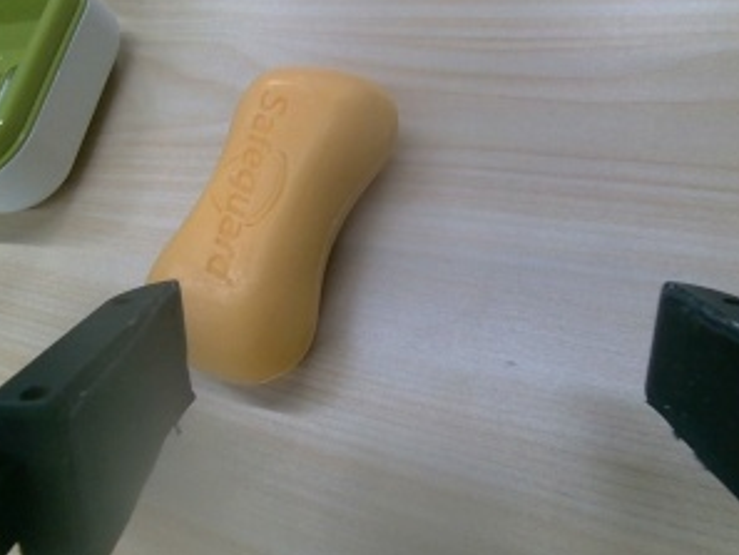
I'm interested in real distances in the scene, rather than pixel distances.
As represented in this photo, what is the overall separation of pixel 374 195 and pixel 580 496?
9.9 cm

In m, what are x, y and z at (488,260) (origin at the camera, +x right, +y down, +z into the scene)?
(0.033, -0.005, 0.151)

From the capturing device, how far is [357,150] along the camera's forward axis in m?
0.147

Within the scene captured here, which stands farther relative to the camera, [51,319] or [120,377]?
[51,319]

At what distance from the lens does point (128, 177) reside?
196mm

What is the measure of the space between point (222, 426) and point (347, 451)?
3.8 centimetres

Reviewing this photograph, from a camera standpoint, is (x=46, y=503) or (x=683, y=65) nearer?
(x=46, y=503)

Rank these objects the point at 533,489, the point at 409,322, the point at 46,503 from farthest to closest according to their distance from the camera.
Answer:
the point at 409,322
the point at 533,489
the point at 46,503

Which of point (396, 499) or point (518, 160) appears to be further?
point (518, 160)

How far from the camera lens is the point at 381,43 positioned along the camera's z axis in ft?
0.615

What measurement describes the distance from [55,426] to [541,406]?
109 millimetres

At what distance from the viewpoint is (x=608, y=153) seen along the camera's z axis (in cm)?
15.3

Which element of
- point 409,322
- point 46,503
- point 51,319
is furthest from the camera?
point 51,319

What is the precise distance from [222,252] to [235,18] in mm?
123

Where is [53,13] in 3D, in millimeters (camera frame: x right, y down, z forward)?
(-108, -90, 182)

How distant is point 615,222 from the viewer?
0.146m

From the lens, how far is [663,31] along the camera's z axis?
161mm

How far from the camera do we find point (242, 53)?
0.203 metres

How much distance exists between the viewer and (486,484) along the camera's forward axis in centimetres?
13.2

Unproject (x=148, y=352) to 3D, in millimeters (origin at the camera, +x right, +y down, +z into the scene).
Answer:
(-33, 11, 80)

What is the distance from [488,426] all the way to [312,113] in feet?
0.310

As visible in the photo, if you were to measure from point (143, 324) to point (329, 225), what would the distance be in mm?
73

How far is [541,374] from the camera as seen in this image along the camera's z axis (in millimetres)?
137
